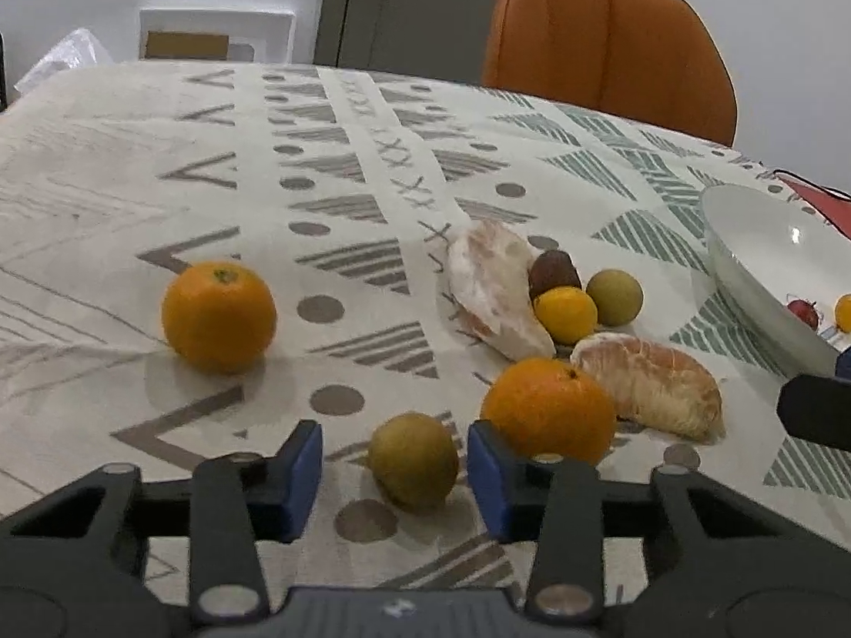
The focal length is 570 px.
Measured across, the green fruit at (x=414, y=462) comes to 25 mm.
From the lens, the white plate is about 344 mm away.
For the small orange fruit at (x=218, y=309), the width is 38 mm.
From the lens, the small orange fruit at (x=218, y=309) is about 177 mm away.
